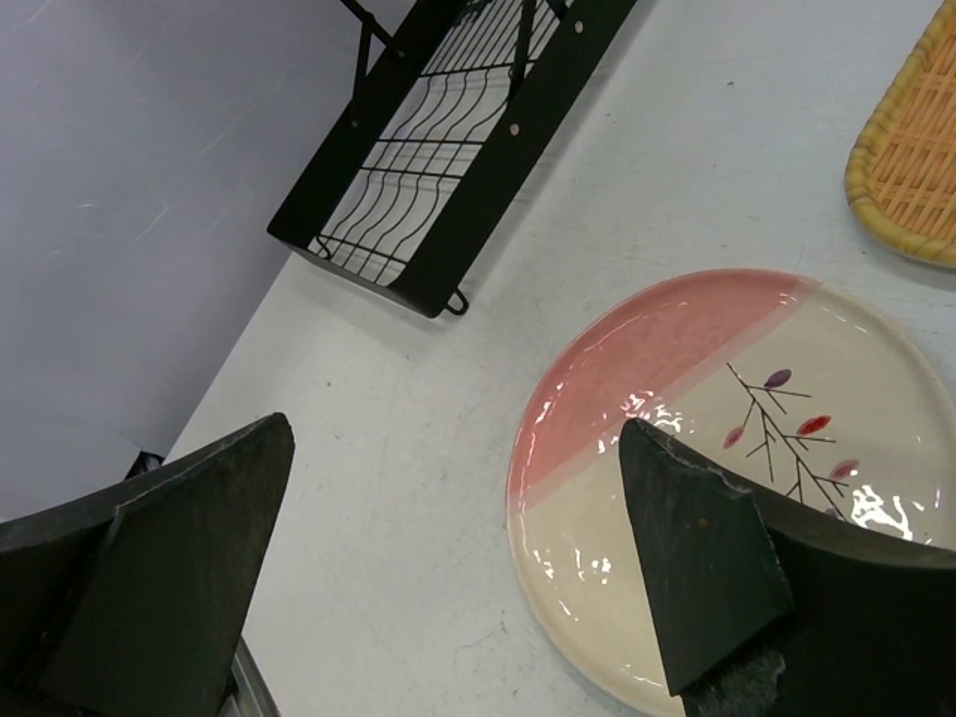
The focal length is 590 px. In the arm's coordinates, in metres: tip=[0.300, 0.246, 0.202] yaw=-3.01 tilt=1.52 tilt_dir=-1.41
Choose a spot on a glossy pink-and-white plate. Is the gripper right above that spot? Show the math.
Glossy pink-and-white plate: pixel (774, 374)
Going straight down, the gripper lands at: (715, 589)
Offset right in the image ≈ 0.057 m
Offset up in the image ≈ 0.081 m
Image right, in the arm's axes = (cos(yaw), sin(yaw)) = (cos(-3.01), sin(-3.01)) = (-0.991, -0.131)
Image up, in the arm's axes = (-sin(yaw), cos(yaw)) = (0.131, -0.991)
Move = offset right × image right + offset up × image up = 0.057 × (-0.991, -0.131) + 0.081 × (0.131, -0.991) = (-0.046, -0.088) m
Target = tip + move = (0.300, 0.246) + (-0.046, -0.088) = (0.254, 0.158) m
Length of the move = √((-0.046)² + (-0.088)²) = 0.099 m
Lined up (within 0.02 m)? 0.099 ≥ 0.02, so no
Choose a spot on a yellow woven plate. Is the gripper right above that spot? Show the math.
Yellow woven plate: pixel (901, 171)
Going straight down, the gripper lands at: (715, 589)
Offset right in the image ≈ 0.139 m
Offset up in the image ≈ 0.163 m
Image right, in the arm's axes = (cos(yaw), sin(yaw)) = (cos(-3.01), sin(-3.01)) = (-0.991, -0.131)
Image up, in the arm's axes = (-sin(yaw), cos(yaw)) = (0.131, -0.991)
Move = offset right × image right + offset up × image up = 0.139 × (-0.991, -0.131) + 0.163 × (0.131, -0.991) = (-0.116, -0.180) m
Target = tip + move = (0.300, 0.246) + (-0.116, -0.180) = (0.184, 0.066) m
Length of the move = √((-0.116)² + (-0.180)²) = 0.214 m
Lined up (within 0.02 m)? 0.214 ≥ 0.02, so no
